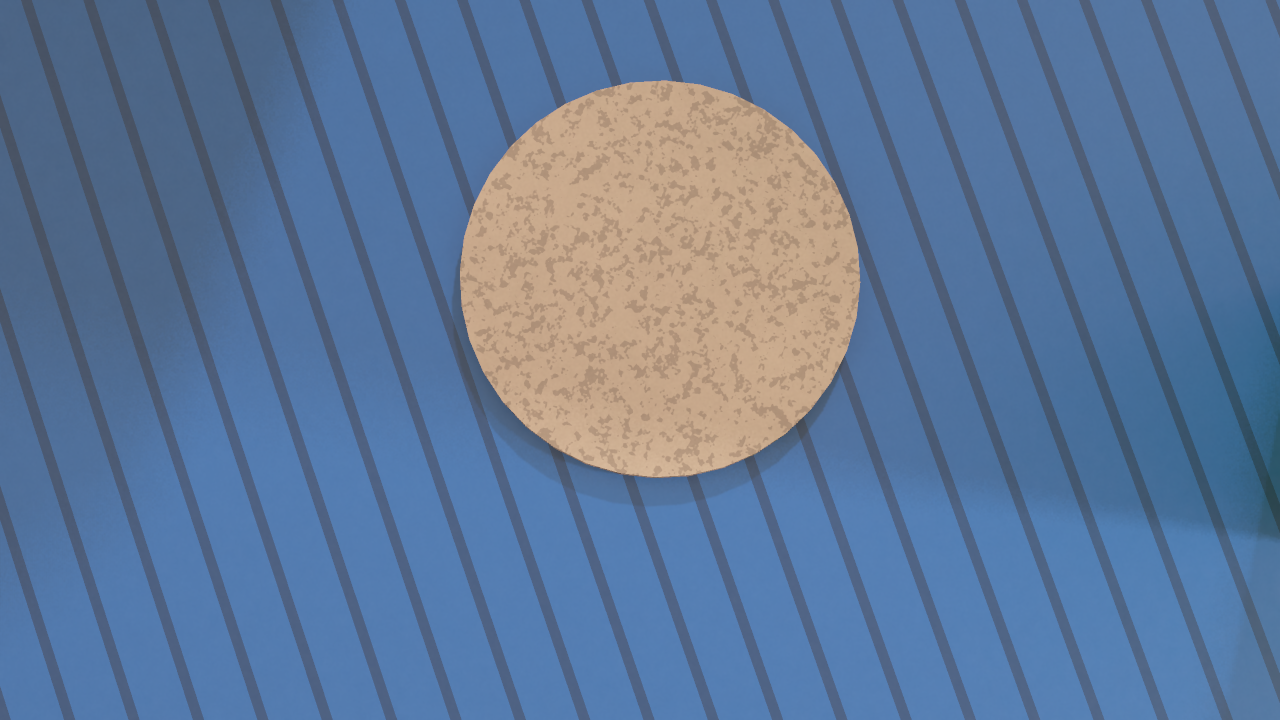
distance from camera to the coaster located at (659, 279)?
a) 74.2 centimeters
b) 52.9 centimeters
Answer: b
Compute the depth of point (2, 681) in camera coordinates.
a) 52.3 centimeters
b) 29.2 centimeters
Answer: a
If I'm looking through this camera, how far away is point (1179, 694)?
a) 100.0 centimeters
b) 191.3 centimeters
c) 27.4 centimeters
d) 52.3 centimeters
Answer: d
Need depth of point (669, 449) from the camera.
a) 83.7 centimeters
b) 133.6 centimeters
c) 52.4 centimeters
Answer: c
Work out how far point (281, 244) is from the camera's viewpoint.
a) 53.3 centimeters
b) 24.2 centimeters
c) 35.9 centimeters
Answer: a
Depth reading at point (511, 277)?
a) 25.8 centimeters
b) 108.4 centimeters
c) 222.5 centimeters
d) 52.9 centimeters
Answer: d
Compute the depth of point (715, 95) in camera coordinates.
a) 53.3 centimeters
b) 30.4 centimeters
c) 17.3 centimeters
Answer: a
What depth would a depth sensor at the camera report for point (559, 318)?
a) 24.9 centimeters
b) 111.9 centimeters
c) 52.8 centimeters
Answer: c
